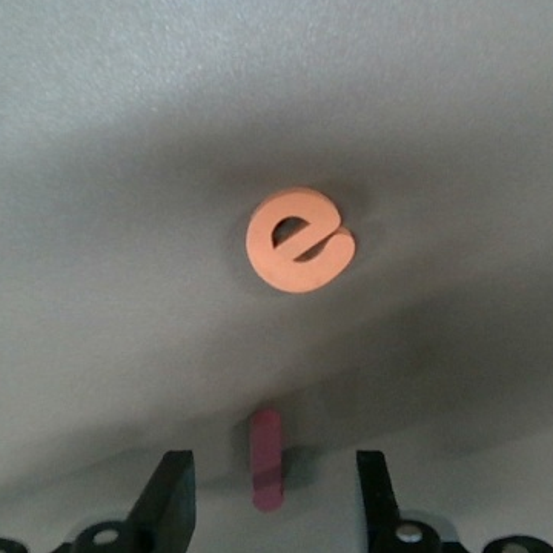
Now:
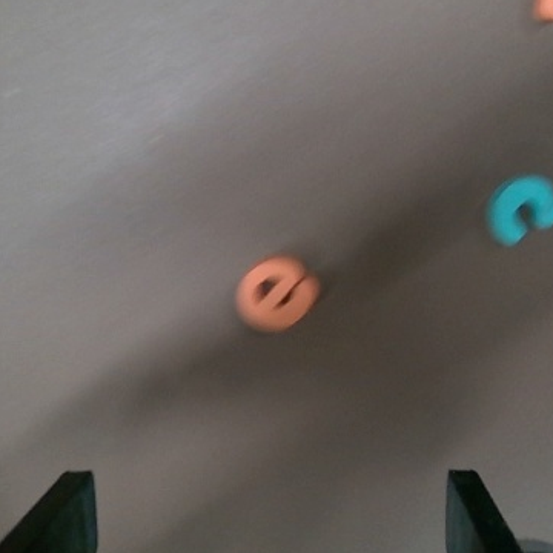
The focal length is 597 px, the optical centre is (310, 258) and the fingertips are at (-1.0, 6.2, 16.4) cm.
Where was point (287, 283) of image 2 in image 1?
[315, 232]
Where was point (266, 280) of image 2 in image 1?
[287, 219]
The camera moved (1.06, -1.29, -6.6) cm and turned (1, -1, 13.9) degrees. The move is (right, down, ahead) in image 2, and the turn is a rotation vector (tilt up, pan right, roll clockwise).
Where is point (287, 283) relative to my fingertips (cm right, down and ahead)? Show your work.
In image 1: (315, 232)
Lens distortion: small
Corrected for the turn = (315, 232) rotated by (-1, 1, -13.9) degrees = (320, 241)
Shift in y = 241 - 283 = -42 px
Pixels from centre = 241 - 258 = -17 px
Depth = (focal length · move down - pixels from centre · move ahead) / shift = (597 · (-1.29) - (-17) · (-6.6)) / (-42) = (-770.13 - 112.2) / (-42) = -882.33 / (-42) = 21.0 cm
Right of the camera = (x - centre x) · depth / focal length = (287 - 310) · 21.0 / 597 = -0.8 cm
Down from the camera = (y - centre y) · depth / focal length = (283 - 258) · 21.0 / 597 = 0.9 cm
From the fingertips = (right, down, depth) - fingertips = (-0.8, 0.9, 21.0) - (-1.0, 6.2, 16.4) = (0.2, -5.3, 4.6) cm
Would the fingertips close on that exact spot? no
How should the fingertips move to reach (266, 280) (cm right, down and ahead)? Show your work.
In image 1: (287, 219)
Lens distortion: small
Corrected for the turn = (287, 219) rotated by (-1, 1, -13.9) degrees = (290, 235)
Shift in y = 235 - 280 = -45 px
Pixels from centre = 235 - 258 = -23 px
Depth = (focal length · move down - pixels from centre · move ahead) / shift = (597 · (-1.29) - (-23) · (-6.6)) / (-45) = (-770.13 - 151.8) / (-45) = -921.93 / (-45) = 20.5 cm
Right of the camera = (x - centre x) · depth / focal length = (266 - 310) · 20.5 / 597 = -1.5 cm
Down from the camera = (y - centre y) · depth / focal length = (280 - 258) · 20.5 / 597 = 0.8 cm
From the fingertips = (right, down, depth) - fingertips = (-1.5, 0.8, 20.5) - (-1.0, 6.2, 16.4) = (-0.5, -5.4, 4.1) cm
Would the fingertips close on that exact spot? no
